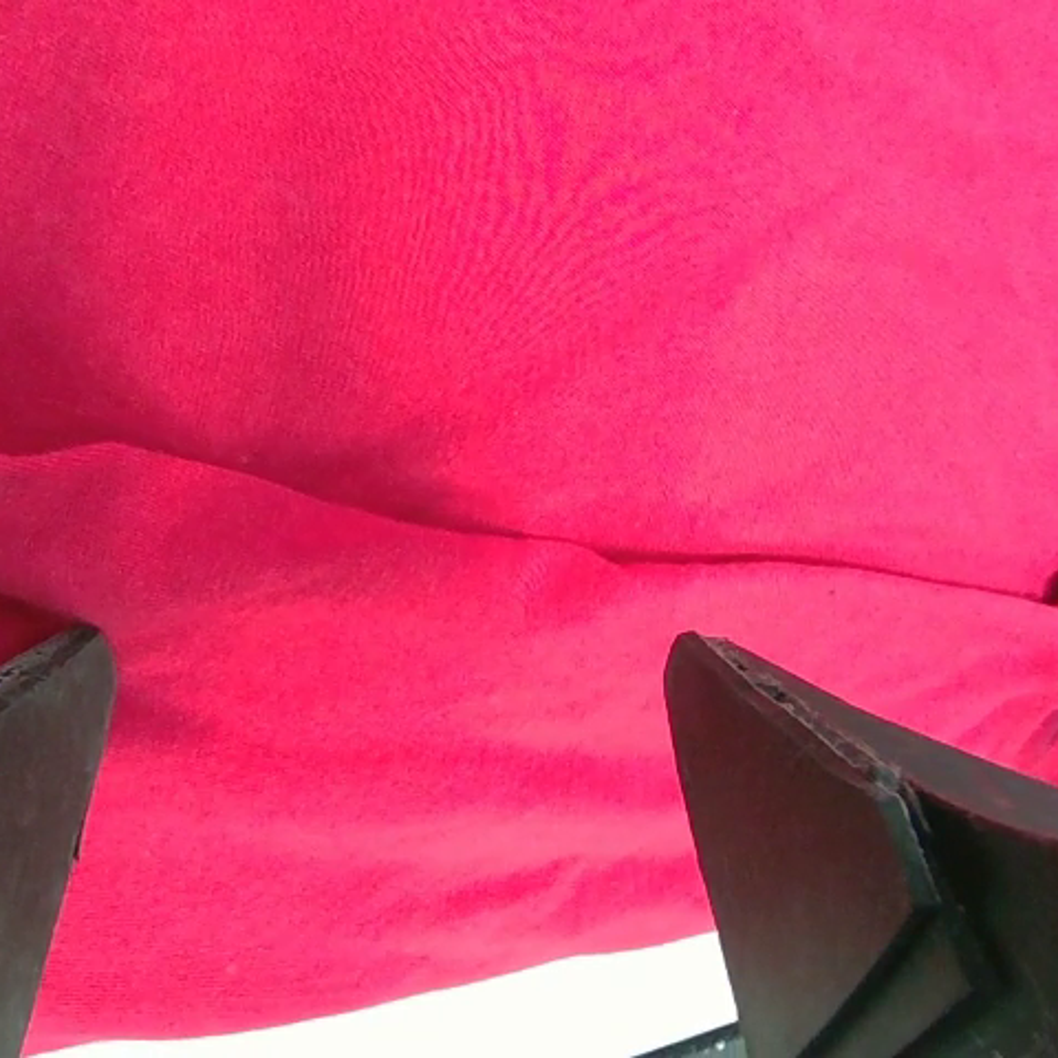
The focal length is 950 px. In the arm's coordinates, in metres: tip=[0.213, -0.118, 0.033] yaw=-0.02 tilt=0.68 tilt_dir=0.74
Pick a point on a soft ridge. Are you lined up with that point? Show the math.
Soft ridge: at (364, 519)
Going straight down, the gripper lands at: (336, 592)
Error right in the picture ~ 0.007 m
Error up in the picture ~ 0.011 m
Picture right, in the arm's axes = (cos(yaw), sin(yaw)) = (cos(-0.02), sin(-0.02)) = (1.000, -0.020)
Picture up, in the arm's axes = (-sin(yaw), cos(yaw)) = (0.020, 1.000)
Move = error right * picture right + error up * picture up = 0.007 * (1.000, -0.020) + 0.011 * (0.020, 1.000) = (0.007, 0.011) m
Target = tip + move = (0.213, -0.118) + (0.007, 0.011) = (0.220, -0.107) m
Length of the move = sqrt(0.007**2 + 0.011**2) = 0.013 m
Lined up (within 0.02 m)? 0.013 < 0.02, so yes
